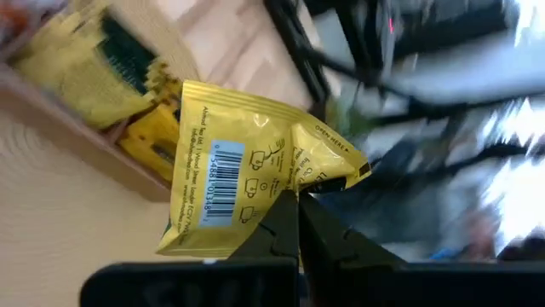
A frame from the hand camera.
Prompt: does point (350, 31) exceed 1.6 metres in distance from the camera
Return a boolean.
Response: false

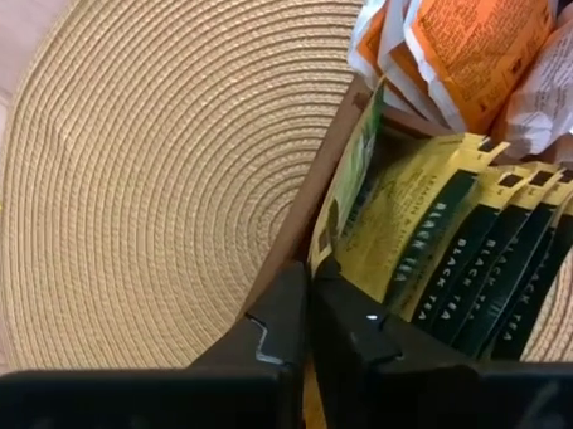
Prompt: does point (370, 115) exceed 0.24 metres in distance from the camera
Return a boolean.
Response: false

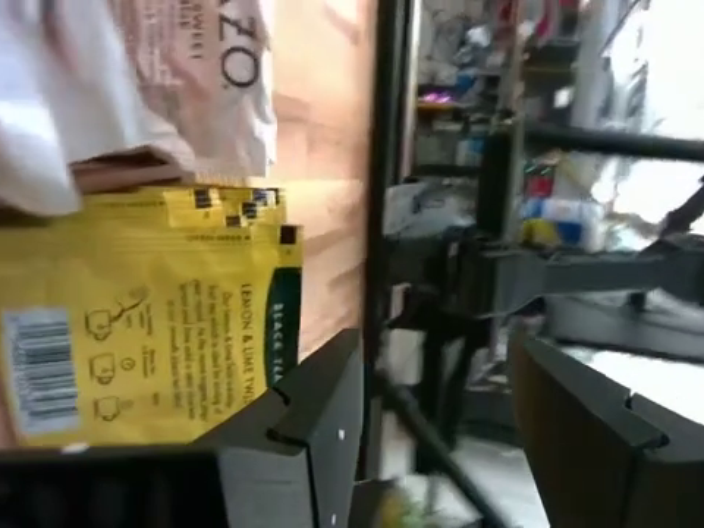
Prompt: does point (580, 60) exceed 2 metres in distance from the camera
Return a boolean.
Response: true

